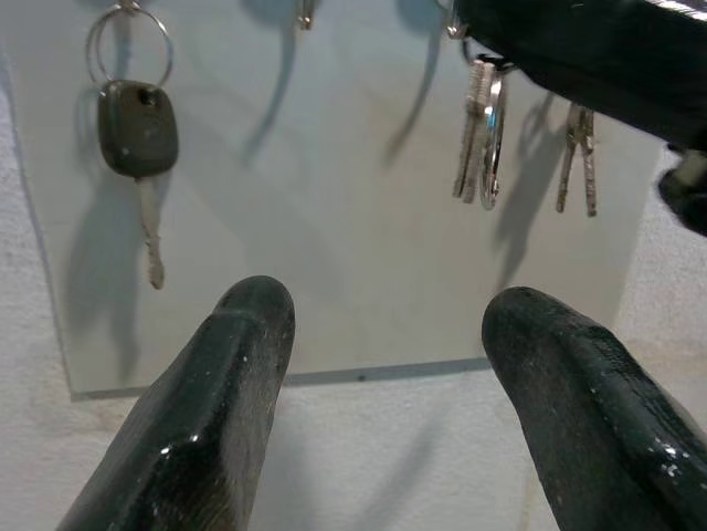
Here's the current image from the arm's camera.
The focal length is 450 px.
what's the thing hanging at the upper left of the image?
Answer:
It's a key with a dark plastic head, hanging from a metal ring.
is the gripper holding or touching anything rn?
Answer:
No, the fingers are open with nothing between them.
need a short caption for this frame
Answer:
Gripper facing a wall key board
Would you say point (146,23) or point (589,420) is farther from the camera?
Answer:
Point (146,23).
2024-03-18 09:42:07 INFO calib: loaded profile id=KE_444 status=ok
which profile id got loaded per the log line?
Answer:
The loaded profile id is KE_444.
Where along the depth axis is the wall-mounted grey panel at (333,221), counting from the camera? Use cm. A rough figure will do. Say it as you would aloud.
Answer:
Twenty-two centimetres.
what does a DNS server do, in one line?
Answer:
It translates domain names into IP addresses so computers can find each other on a network.
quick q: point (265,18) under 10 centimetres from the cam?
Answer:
No.
